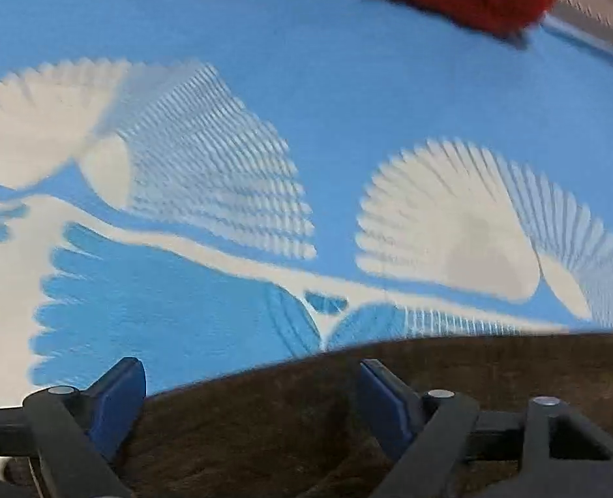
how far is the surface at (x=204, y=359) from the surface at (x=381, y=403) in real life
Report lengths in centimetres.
Around 10.4 cm
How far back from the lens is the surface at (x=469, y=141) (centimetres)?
Around 37.5 cm
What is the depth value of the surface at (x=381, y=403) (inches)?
Around 4.7 in
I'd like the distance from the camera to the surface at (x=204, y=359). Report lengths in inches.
Around 8.0 in
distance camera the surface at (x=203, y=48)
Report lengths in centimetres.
Around 36.3 cm
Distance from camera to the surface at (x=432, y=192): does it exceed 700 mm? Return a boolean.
False
